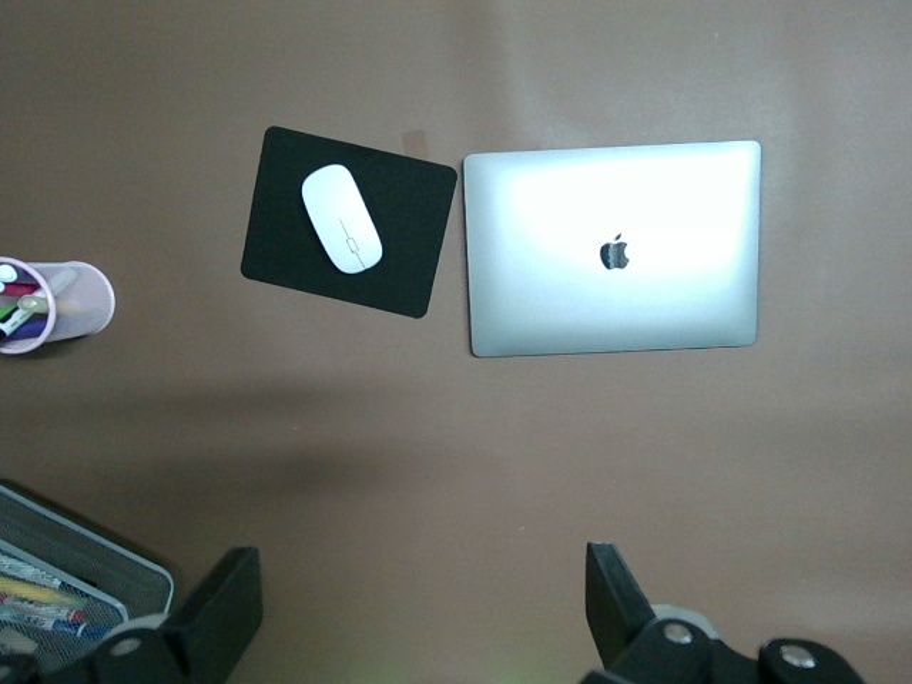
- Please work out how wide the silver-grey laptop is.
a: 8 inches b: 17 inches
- a
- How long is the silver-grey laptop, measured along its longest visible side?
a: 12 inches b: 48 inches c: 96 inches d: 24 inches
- a
